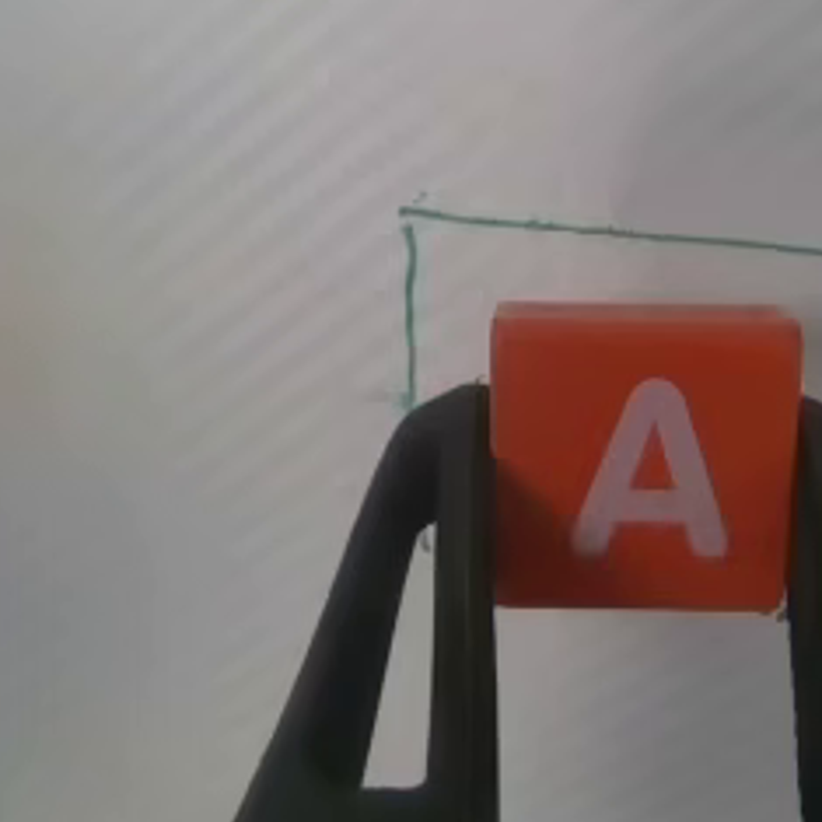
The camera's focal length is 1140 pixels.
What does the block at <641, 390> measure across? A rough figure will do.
Around 0.03 meters, I'd say.
